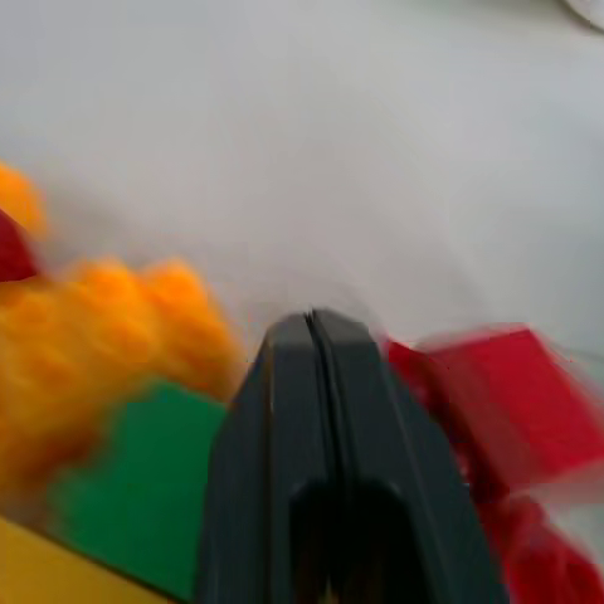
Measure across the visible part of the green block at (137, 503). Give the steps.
Physical span ≈ 3.7 cm
Edges: (110, 566), (188, 392)
Span in the image = √((188 - 110)² + (566 - 392)²) = 191 px
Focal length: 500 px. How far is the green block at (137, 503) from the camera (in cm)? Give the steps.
Depth = focal length × physical span / span in the image = 500 × 3.7 / 191 = 9.7 cm
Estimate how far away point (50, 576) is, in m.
0.081
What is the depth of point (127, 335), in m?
0.113
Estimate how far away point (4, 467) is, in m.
0.103
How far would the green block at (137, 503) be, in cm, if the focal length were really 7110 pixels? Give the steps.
Depth = focal length × physical span / span in the image = 7110 × 3.7 / 191 = 137.7 cm
